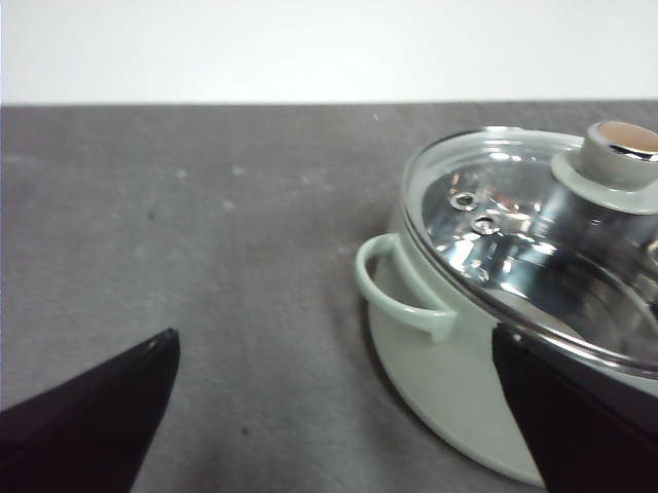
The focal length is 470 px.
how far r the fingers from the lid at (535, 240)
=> Around 33.5 cm
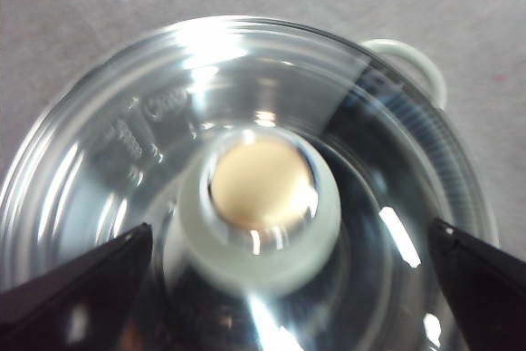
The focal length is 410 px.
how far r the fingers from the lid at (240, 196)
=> Around 3.5 cm
